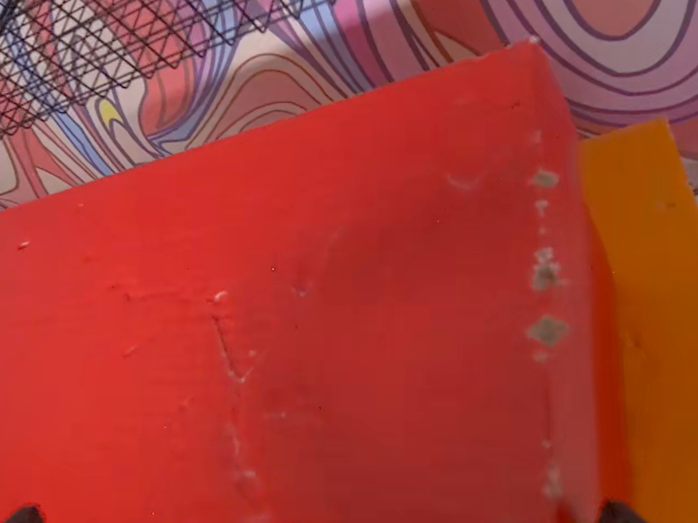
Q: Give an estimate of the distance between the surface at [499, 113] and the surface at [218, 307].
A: About 86mm apart.
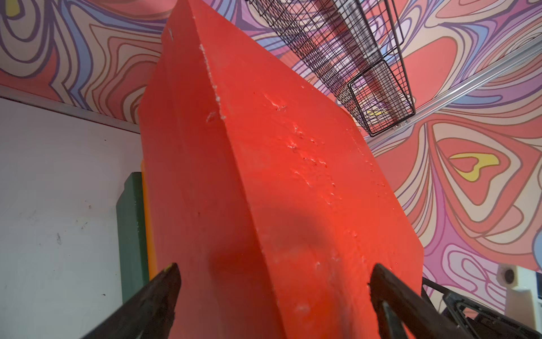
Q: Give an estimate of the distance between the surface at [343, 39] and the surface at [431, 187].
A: About 563mm apart.
